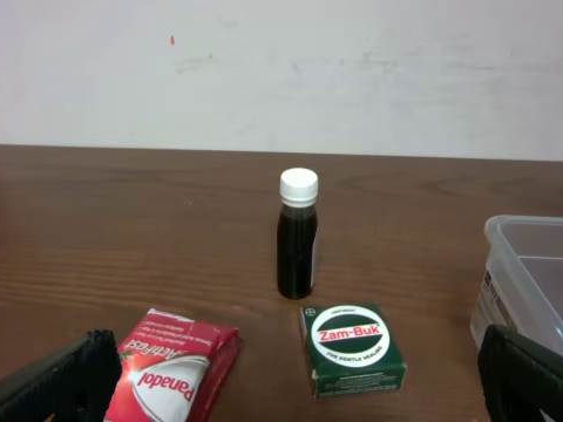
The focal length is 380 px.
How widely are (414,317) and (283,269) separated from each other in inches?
4.74

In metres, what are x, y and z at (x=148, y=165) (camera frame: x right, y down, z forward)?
(-0.204, -0.069, 0.588)

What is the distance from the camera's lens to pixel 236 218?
0.459 m

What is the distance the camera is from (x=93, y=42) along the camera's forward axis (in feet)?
1.840

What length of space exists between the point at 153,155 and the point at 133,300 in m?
0.333

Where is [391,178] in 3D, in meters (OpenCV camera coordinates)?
(0.157, -0.046, 0.544)

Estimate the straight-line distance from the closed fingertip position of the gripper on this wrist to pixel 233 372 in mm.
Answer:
206

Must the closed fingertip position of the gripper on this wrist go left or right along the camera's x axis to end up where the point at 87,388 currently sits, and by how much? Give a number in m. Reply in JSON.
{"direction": "left", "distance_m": 0.044}

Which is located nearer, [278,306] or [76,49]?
[278,306]

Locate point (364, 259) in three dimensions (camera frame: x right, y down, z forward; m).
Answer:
(0.085, 0.050, 0.392)

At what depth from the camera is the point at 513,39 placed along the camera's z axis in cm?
50.5

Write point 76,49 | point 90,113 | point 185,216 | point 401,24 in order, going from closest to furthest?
point 185,216
point 401,24
point 76,49
point 90,113

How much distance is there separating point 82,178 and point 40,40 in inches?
8.63

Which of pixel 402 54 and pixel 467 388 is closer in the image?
pixel 467 388

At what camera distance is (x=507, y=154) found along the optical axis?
0.588m

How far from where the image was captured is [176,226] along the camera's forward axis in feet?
1.460

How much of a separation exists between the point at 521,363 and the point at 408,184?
1.562ft

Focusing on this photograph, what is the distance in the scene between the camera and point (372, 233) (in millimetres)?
431

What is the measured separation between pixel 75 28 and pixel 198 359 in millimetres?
532

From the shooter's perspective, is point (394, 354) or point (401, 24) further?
point (401, 24)

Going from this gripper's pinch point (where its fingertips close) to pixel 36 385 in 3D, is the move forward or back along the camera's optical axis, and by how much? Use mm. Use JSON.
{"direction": "back", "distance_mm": 27}

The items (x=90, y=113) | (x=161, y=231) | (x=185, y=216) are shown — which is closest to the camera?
(x=161, y=231)

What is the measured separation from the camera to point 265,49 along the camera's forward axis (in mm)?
543

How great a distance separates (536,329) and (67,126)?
2.254 feet

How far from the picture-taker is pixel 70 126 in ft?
2.078

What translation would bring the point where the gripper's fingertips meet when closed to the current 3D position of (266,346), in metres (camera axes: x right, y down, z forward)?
(-0.013, 0.073, 0.205)

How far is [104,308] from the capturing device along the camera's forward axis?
335 mm
